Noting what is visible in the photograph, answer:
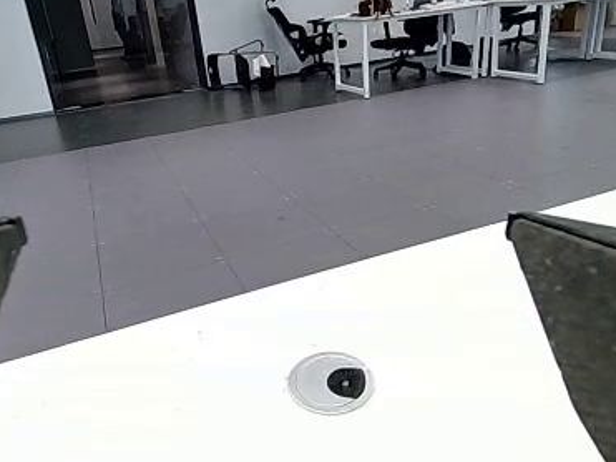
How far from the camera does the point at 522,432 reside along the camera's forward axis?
316 mm

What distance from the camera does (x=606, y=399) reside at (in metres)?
0.074

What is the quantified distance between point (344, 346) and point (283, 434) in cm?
10.2

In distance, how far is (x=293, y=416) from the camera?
0.346m

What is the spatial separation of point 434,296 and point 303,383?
0.542ft

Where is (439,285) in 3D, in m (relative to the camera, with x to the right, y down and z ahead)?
(0.128, 0.052, 0.494)

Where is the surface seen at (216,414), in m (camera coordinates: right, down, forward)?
(-0.064, 0.128, 0.353)

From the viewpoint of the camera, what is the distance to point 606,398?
0.242ft

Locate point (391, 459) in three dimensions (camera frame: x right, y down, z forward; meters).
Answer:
(0.050, 0.137, 0.306)

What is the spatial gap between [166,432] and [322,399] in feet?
0.354

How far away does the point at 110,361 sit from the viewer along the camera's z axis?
1.377 ft

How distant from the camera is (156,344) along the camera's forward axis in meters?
0.436

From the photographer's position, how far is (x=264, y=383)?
380 mm

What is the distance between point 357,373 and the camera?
382 mm

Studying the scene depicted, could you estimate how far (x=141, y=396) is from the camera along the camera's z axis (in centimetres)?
37.6

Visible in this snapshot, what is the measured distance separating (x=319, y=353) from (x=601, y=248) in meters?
0.352
